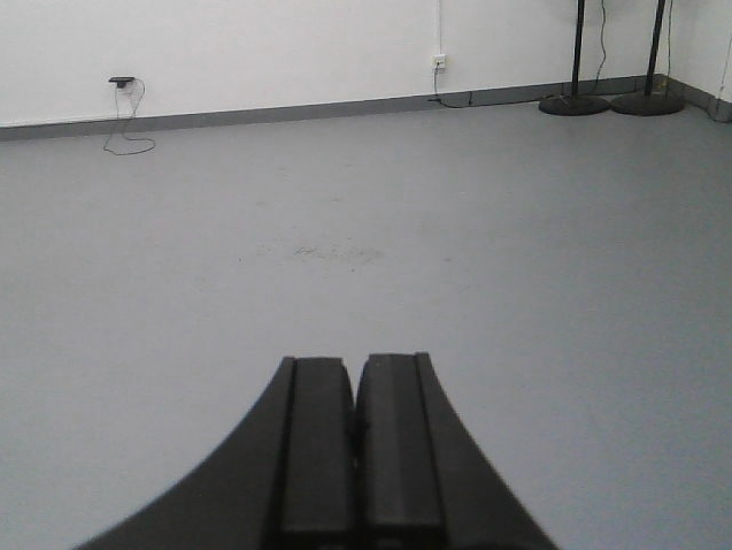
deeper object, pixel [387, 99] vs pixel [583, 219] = Pixel [387, 99].
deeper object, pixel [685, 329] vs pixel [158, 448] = Pixel [685, 329].
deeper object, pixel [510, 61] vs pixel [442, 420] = Pixel [510, 61].
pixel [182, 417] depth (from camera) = 1.4 meters.
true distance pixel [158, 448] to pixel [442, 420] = 1.3 meters.
